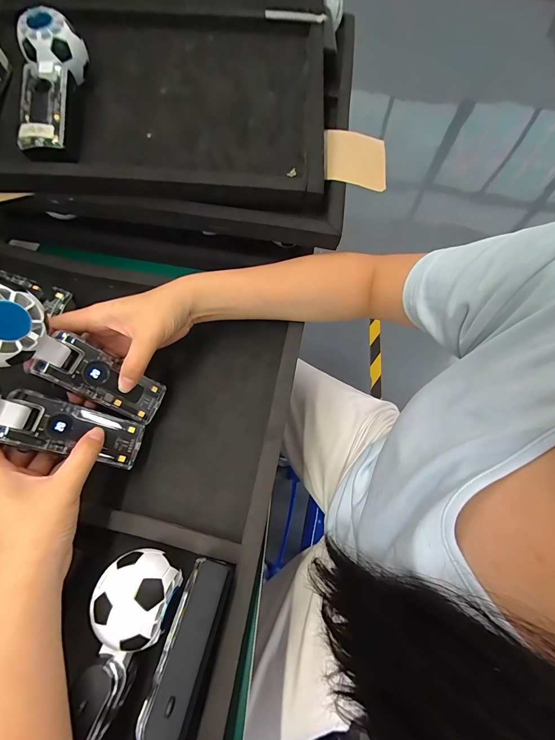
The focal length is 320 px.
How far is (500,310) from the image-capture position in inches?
8.74

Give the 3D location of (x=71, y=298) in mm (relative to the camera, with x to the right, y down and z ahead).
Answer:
(-242, -83, 390)

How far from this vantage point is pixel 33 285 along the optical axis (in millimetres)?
375

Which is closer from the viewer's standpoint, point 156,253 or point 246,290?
point 246,290

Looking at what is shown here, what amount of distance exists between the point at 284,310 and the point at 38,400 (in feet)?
0.81

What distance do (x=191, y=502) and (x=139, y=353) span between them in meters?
0.15

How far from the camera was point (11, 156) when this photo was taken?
14.02 inches

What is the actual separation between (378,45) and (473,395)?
1.764ft

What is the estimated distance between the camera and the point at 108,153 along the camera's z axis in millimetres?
373

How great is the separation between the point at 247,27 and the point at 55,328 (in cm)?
46.3

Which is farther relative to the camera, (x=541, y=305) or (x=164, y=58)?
(x=164, y=58)

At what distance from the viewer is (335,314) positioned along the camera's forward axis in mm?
381

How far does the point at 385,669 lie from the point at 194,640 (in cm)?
13.6

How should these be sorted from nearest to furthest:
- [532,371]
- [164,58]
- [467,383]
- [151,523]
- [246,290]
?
1. [532,371]
2. [467,383]
3. [151,523]
4. [246,290]
5. [164,58]

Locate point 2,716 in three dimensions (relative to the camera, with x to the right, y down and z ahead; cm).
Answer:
(-14.7, 18.6, 17.5)

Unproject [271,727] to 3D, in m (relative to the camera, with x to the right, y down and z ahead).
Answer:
(-0.008, 0.470, 0.419)

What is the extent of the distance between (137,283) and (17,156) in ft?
0.54

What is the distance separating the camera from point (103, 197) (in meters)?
0.36

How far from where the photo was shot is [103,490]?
31.8 cm

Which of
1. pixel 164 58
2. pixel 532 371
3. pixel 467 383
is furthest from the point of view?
pixel 164 58

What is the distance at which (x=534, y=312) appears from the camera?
20.0 cm

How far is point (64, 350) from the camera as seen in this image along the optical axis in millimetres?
284

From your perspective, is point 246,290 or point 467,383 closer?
point 467,383
